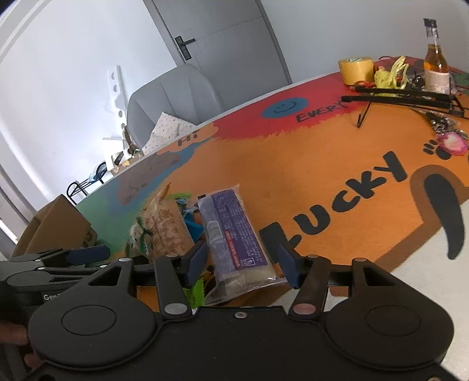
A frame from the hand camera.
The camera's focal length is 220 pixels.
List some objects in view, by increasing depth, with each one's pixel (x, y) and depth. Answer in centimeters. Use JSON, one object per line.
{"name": "purple snack package", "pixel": [242, 265], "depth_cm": 15.0}
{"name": "brown snack package", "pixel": [171, 235], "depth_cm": 18.0}
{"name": "yellow plastic wrapper", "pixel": [384, 78], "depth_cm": 28.4}
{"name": "yellow tape roll", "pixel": [353, 70], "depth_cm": 34.6}
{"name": "gray chair", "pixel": [183, 92], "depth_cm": 97.3}
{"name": "white dotted pillow", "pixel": [168, 128], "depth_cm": 98.3}
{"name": "gray door", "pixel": [232, 42], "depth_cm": 153.5}
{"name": "black metal stand", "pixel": [81, 187], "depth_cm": 196.8}

